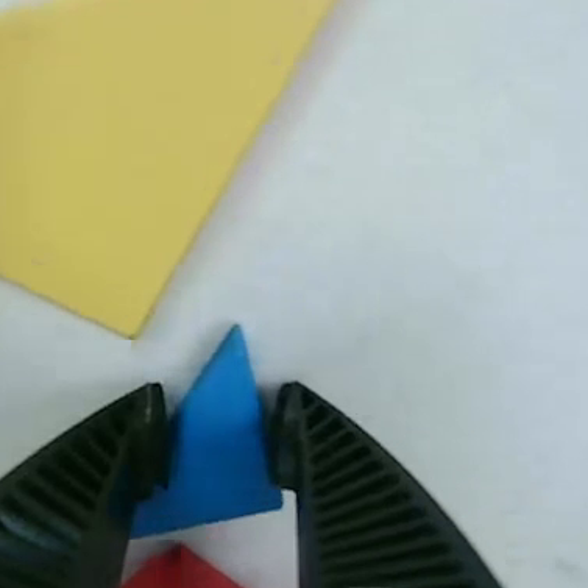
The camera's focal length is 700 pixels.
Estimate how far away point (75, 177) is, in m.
0.103
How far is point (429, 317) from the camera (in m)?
0.110
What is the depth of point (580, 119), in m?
0.096
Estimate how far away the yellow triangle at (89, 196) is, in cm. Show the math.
Physical size ≈ 4.9 cm
Edges: (27, 8), (134, 332)
Apparent size = √((134 - 27)² + (332 - 8)²) = 341 px
Distance = focal length × physical size / apparent size = 700 × 4.9 / 341 = 10.1 cm
